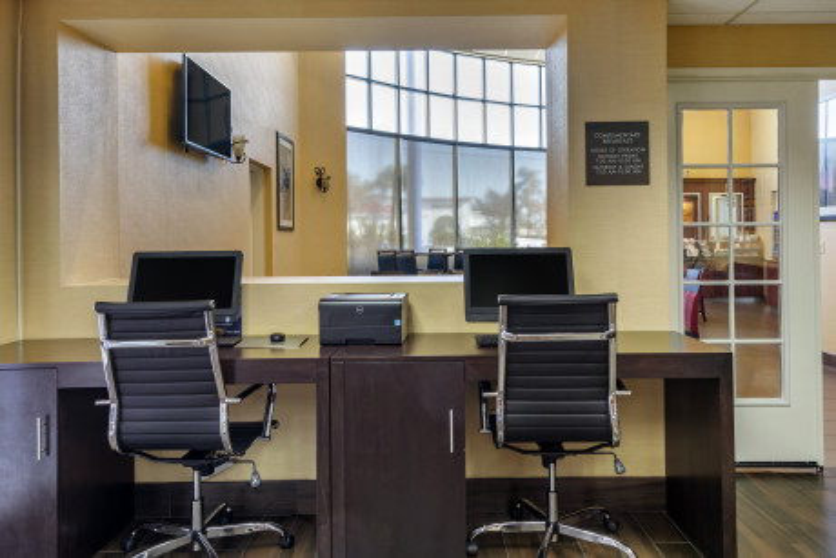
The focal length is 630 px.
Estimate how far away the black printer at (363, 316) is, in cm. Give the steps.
Opposite edges: (318, 320), (407, 318)
Real size ≈ 35.7 cm
Apparent size = sqrt((407 - 318)^2 + (320 - 318)^2) = 89 px
Depth = focal length * real size / apparent size = 630 * 35.7 / 89 = 252.7 cm
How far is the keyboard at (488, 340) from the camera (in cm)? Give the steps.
Opposite edges: (475, 341), (498, 341)
Real size ≈ 9.1 cm
Apparent size = 498 - 475 = 23 px
Depth = focal length * real size / apparent size = 630 * 9.1 / 23 = 249.3 cm
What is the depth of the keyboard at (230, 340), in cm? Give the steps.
Opposite edges: (216, 340), (241, 340)
Real size ≈ 10.4 cm
Apparent size = 241 - 216 = 25 px
Depth = focal length * real size / apparent size = 630 * 10.4 / 25 = 262.1 cm
